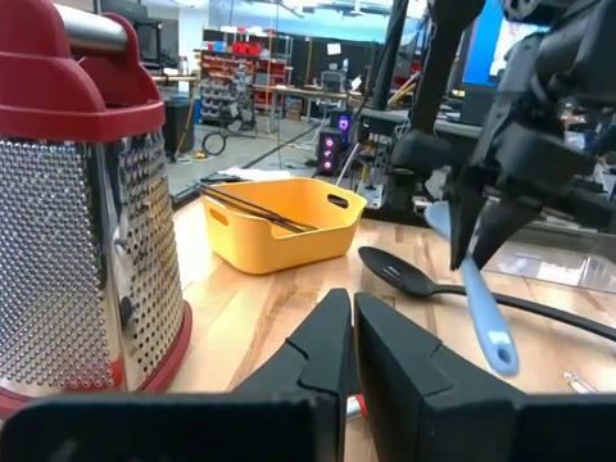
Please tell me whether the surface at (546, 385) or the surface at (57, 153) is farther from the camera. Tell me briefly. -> The surface at (546, 385) is further.
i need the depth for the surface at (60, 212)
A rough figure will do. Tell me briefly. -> Around 9 inches.
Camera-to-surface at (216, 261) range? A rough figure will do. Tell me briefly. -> Roughly 21 inches from the viewpoint.
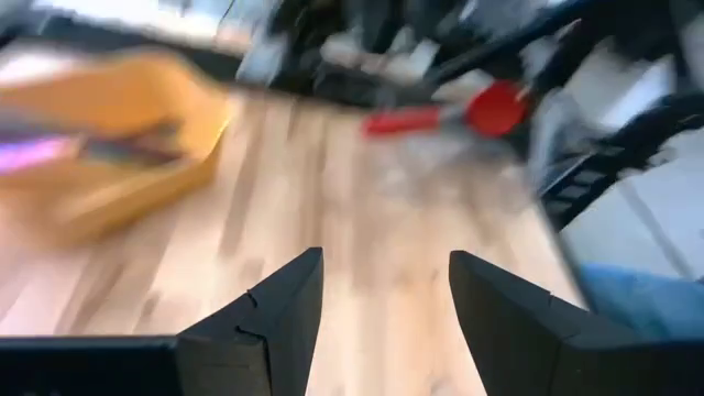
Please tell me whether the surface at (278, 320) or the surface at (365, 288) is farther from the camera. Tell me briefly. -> The surface at (365, 288) is further.
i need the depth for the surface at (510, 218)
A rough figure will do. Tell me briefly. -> Around 19 inches.
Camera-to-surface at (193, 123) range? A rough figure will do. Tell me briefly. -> Roughly 16 inches from the viewpoint.
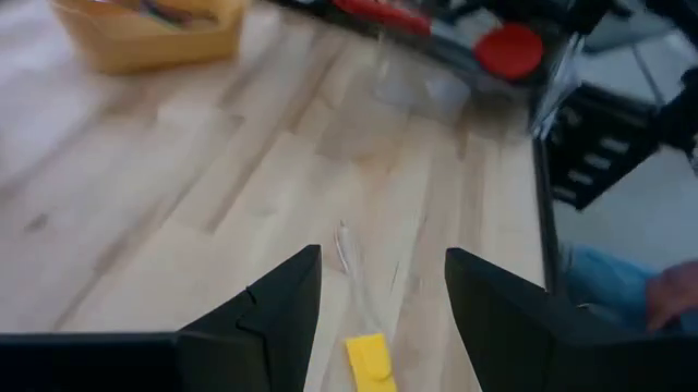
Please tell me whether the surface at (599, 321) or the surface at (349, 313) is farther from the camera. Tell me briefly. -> The surface at (349, 313) is further.
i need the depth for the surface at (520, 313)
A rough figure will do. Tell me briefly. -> Around 3 inches.
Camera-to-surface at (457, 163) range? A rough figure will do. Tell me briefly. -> Roughly 18 inches from the viewpoint.
